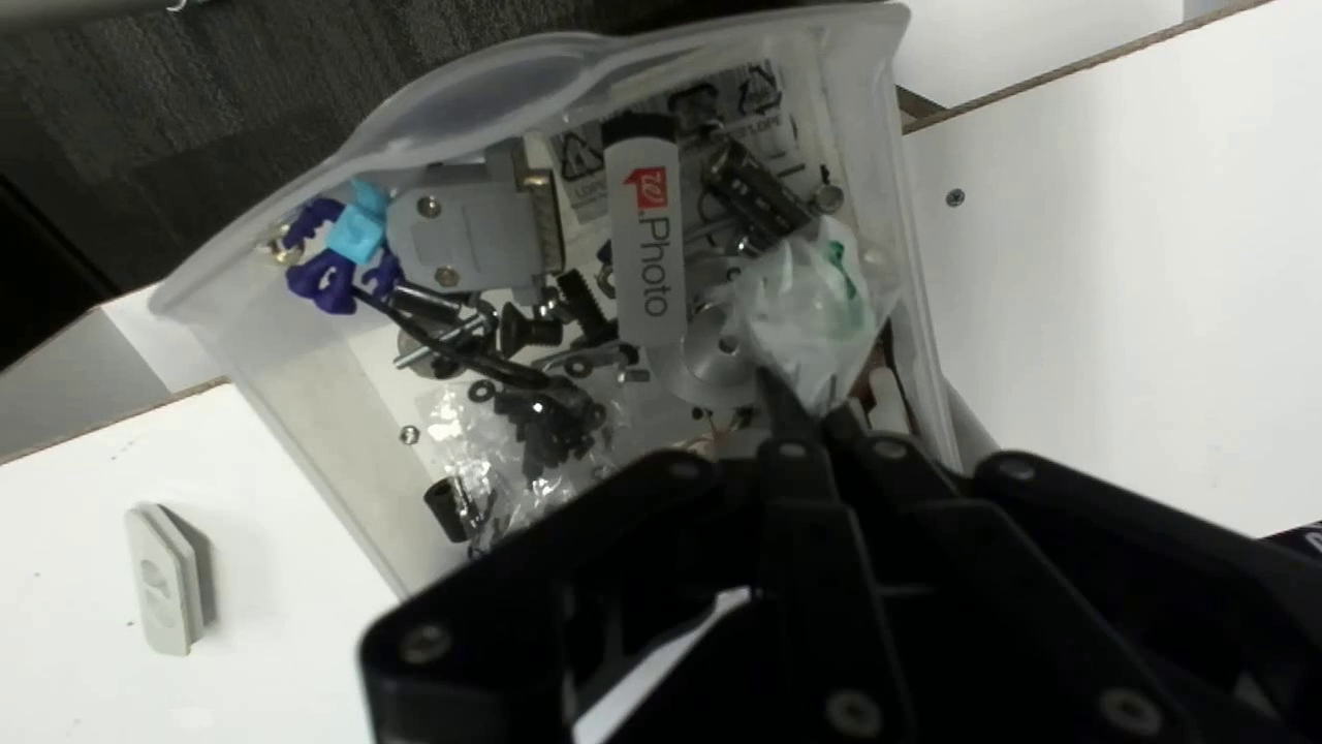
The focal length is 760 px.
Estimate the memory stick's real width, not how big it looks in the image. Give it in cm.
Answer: 1.6cm
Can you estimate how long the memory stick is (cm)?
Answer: 5.3cm
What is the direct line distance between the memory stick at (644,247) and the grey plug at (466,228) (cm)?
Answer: 4.2cm
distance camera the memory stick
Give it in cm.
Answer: 17.4cm
